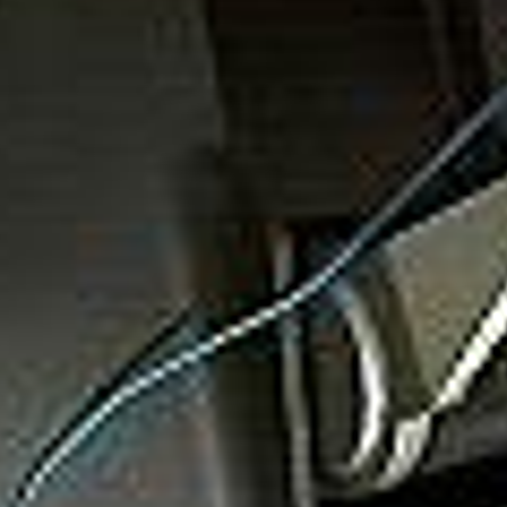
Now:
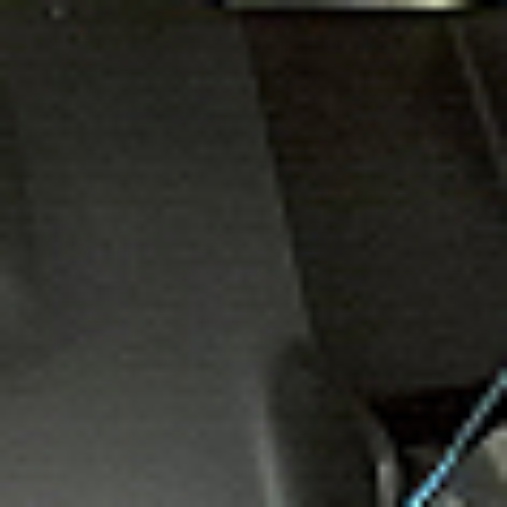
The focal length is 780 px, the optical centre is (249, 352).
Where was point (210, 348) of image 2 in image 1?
[128, 140]
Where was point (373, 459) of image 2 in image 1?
[271, 244]
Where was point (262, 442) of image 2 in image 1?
[172, 231]
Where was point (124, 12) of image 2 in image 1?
out of view
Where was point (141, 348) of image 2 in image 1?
[62, 134]
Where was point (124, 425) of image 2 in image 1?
[43, 203]
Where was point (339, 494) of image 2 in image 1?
[240, 280]
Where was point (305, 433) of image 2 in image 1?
[212, 226]
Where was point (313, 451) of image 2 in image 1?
[219, 241]
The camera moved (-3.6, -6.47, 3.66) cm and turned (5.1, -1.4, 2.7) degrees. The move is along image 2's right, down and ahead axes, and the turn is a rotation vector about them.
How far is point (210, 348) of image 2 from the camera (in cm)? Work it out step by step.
Same point in image 1: (128, 140)
Lens distortion: small
Corrected for the turn = (128, 140) rotated by (-5.1, 1.4, -2.7) degrees = (142, 219)
Shift in y = 219 - 348 = -129 px
Pixels from centre = 219 - 352 = -133 px
Depth = (focal length × move down - pixels from centre × move ahead) / shift = (780 × (-6.47) - (-133) × 3.66) / (-129) = (-5046.6 - (-486.78)) / (-129) = -4559.82 / (-129) = 35.3 cm
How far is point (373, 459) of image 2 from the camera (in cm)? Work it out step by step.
Same point in image 1: (271, 244)
Lens distortion: small
Corrected for the turn = (271, 244) rotated by (-5.1, 1.4, -2.7) degrees = (286, 313)
Shift in y = 313 - 459 = -146 px
Pixels from centre = 313 - 352 = -39 px
Depth = (focal length × move down - pixels from centre × move ahead) / shift = (780 × (-6.47) - (-39) × 3.66) / (-146) = (-5046.6 - (-142.74)) / (-146) = -4903.86 / (-146) = 33.6 cm
